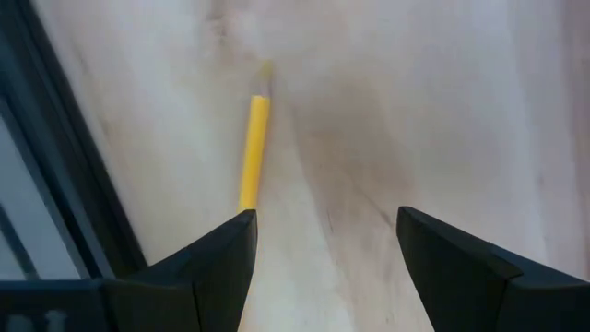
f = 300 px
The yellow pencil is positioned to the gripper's left.
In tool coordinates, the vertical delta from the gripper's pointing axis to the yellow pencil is 4 centimetres up.
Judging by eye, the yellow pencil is 12 centimetres from the camera.
